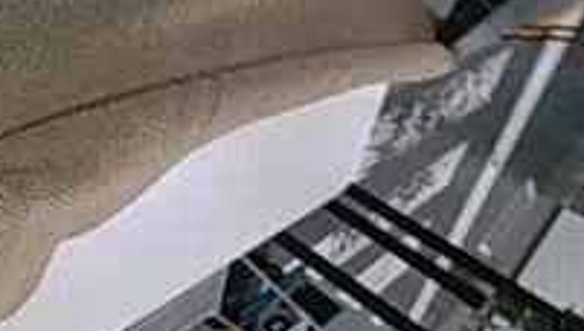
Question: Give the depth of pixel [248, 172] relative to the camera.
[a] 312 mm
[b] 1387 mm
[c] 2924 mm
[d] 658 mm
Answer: d

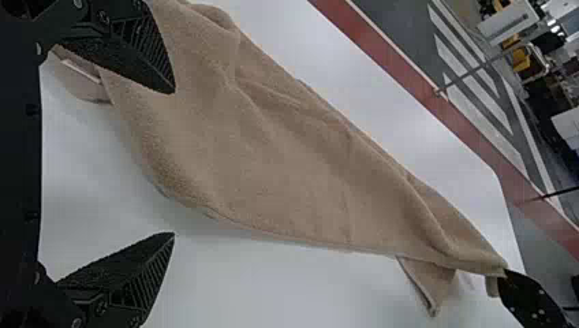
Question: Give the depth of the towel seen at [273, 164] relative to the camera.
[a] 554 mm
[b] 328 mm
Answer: b

